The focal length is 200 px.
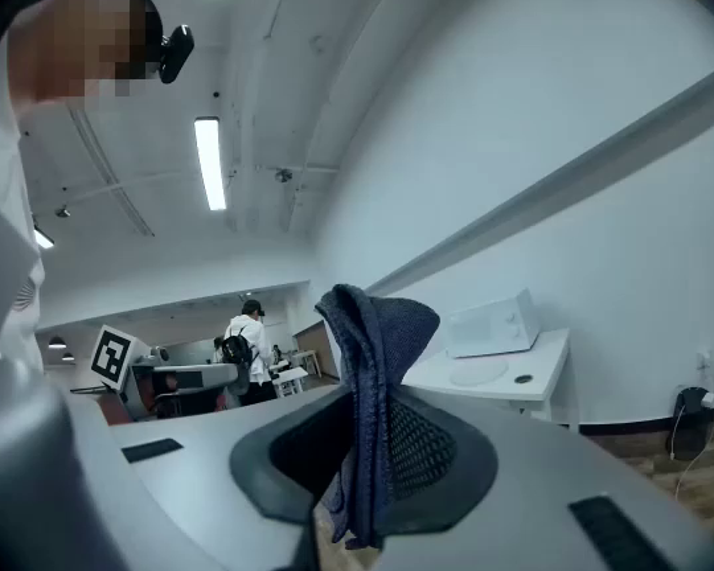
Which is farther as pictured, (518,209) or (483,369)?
(518,209)

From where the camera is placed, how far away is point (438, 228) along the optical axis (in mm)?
1307

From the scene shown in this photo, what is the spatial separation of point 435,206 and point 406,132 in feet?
2.353

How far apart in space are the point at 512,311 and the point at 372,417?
36.94 inches

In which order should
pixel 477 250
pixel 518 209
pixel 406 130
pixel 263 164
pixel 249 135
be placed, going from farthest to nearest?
pixel 263 164
pixel 249 135
pixel 406 130
pixel 477 250
pixel 518 209

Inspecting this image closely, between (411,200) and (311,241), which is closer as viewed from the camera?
(411,200)

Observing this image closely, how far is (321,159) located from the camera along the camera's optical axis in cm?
227.3

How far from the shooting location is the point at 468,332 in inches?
36.75

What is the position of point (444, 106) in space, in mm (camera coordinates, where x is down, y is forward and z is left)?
(-1235, 1013, -579)

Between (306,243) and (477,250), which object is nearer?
(477,250)

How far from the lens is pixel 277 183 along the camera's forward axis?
2692 millimetres

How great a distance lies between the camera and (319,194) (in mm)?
2952

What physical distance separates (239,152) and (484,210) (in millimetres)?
2713

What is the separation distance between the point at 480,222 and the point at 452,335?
743 mm

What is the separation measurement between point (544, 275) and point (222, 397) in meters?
1.398

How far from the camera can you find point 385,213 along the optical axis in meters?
1.804

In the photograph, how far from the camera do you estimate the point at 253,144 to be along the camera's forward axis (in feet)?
6.437

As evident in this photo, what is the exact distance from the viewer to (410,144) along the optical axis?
4.478 feet

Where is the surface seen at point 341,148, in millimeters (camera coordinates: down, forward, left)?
(-1686, 2183, 208)

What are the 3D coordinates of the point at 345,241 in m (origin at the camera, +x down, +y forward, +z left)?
(-0.588, 2.611, 0.152)

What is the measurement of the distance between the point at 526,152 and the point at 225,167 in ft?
9.564

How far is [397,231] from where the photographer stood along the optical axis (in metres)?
1.694

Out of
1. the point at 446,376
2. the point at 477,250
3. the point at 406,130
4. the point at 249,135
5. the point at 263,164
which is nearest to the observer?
the point at 446,376
